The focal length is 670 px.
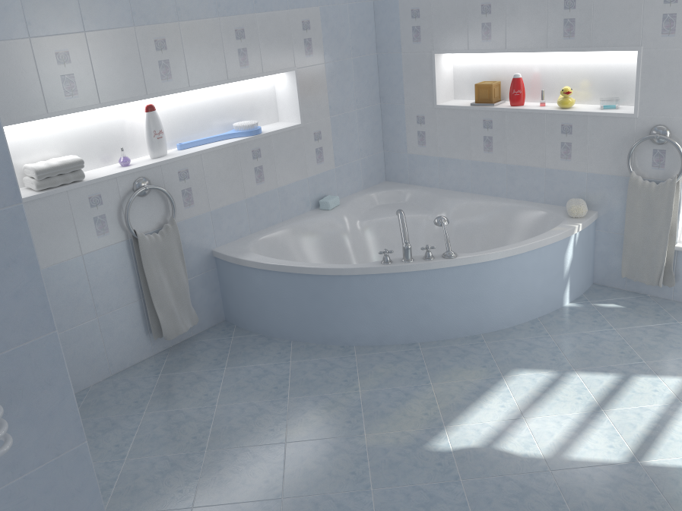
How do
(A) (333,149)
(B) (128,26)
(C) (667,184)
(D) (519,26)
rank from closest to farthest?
(B) (128,26) → (C) (667,184) → (D) (519,26) → (A) (333,149)

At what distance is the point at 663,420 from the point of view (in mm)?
2722

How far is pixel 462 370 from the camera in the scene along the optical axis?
321 cm

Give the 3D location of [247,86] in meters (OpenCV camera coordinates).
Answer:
(-0.56, -1.01, 4.00)

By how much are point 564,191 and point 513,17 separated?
103 centimetres

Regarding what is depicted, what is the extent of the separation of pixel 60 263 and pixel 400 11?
2567 millimetres

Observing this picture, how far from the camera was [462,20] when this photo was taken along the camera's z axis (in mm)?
3986

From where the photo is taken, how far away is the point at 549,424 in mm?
2764

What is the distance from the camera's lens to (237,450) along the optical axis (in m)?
2.80

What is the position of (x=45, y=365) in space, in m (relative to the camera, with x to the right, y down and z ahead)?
(-0.73, 0.27, 1.68)

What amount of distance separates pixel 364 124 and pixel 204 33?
1.38 meters

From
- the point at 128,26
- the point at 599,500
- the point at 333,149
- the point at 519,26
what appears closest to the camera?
the point at 599,500

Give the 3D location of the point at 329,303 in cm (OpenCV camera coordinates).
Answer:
(-6, 25, 347)

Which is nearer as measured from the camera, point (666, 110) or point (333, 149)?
point (666, 110)

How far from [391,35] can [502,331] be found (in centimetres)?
208

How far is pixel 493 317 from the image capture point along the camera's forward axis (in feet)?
11.5

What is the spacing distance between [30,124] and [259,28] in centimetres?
134

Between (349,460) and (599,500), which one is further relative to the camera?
(349,460)

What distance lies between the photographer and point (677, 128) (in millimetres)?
3369

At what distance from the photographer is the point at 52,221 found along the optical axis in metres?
3.09

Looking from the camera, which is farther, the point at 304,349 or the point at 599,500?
the point at 304,349

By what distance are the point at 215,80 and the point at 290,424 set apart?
6.07 feet

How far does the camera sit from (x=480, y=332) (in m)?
3.52
